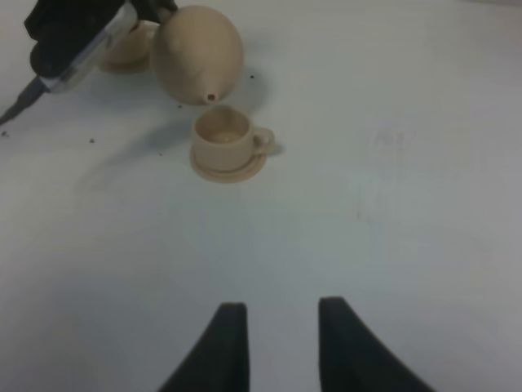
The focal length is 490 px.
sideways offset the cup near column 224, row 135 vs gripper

About 3.8 cm to the left, I think.

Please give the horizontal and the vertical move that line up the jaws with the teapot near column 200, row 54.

Adjust 5.2 cm to the left and 2.9 cm up.

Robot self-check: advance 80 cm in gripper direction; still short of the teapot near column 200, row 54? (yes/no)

no

